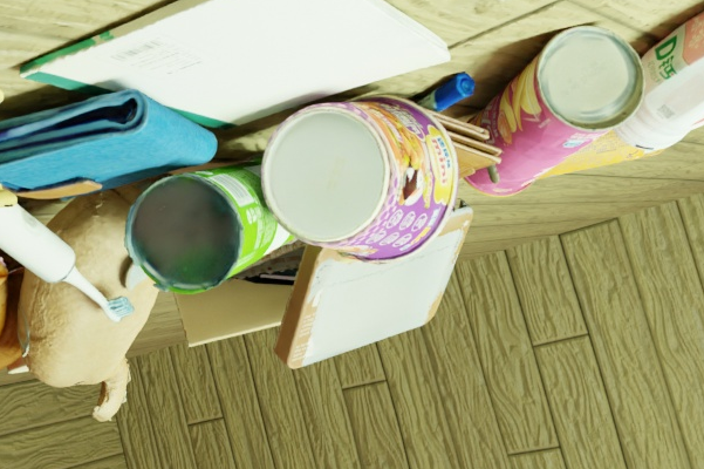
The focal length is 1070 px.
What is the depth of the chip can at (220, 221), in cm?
70.9
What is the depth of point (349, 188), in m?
0.62
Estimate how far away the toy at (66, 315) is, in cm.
77.8
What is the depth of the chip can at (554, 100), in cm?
76.6
